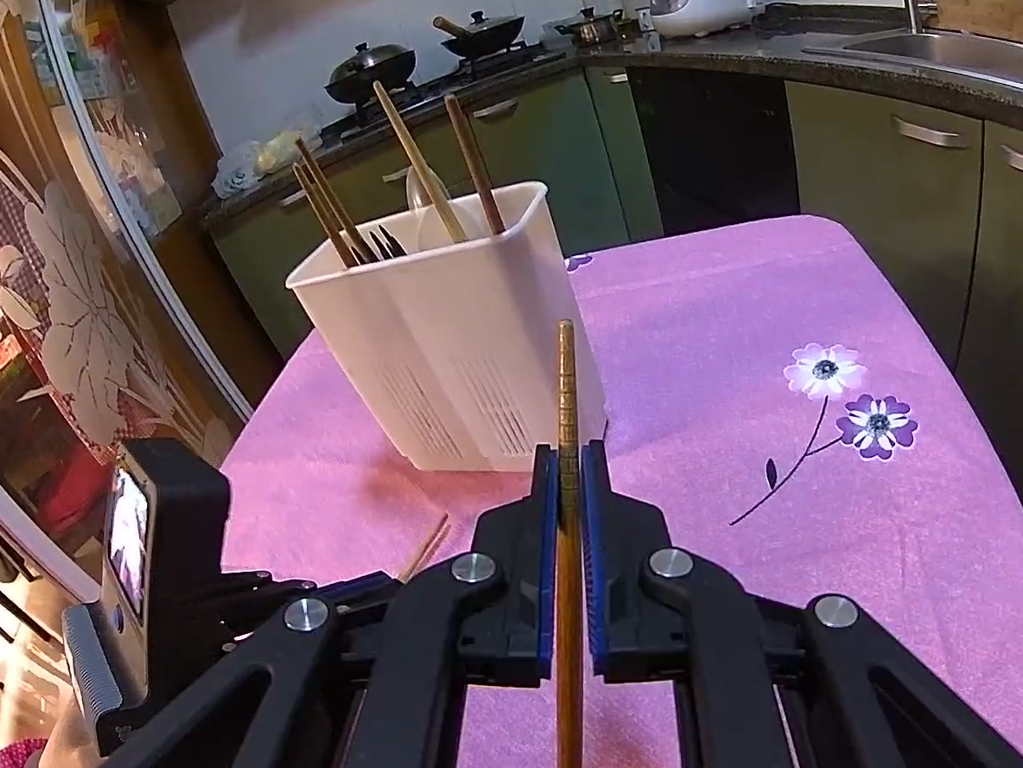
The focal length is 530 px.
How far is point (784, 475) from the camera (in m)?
0.264
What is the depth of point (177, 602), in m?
0.125
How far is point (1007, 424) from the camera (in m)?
0.624
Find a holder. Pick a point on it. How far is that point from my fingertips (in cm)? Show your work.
Where the fingertips would meet: pixel (565, 481), depth ≈ 12.9 cm
Holder: pixel (444, 336), depth ≈ 25.7 cm
Ahead = object depth - fingertip depth = 25.7 - 12.9 = 12.8 cm
Right of the fingertips ≈ -5.8 cm
Down from the fingertips ≈ -3.6 cm
Straight-line distance = √(ahead² + right² + down²) = √(12.8² + (-5.8)² + (-3.6)²) = 14.5 cm
